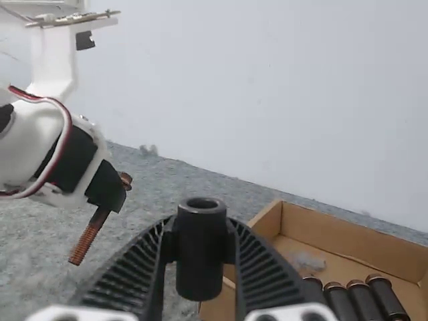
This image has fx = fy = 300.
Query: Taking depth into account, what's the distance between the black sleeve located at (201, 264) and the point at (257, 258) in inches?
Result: Around 1.0 inches
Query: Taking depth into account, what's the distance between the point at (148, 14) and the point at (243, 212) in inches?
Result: Around 14.0 inches
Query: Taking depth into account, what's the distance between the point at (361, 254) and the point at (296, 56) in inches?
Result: Around 10.5 inches
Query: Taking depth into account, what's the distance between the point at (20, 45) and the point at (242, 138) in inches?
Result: Around 19.8 inches
